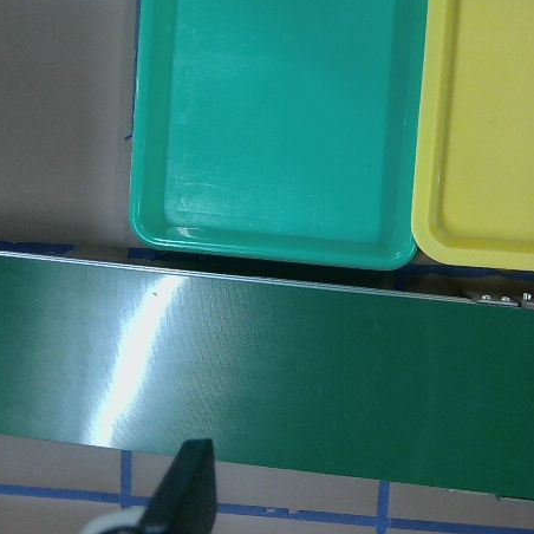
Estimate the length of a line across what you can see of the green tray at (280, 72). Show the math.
True size ~ 24.0 cm
Edges: (136, 104), (416, 118)
Apparent size = sqrt((416 - 136)**2 + (118 - 104)**2) = 280 px
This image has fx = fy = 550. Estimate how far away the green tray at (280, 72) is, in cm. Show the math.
Depth = focal length * true size / apparent size = 550 * 24.0 / 280 = 47.1 cm
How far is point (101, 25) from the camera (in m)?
0.490
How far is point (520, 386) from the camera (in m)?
0.422
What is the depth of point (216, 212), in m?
0.496
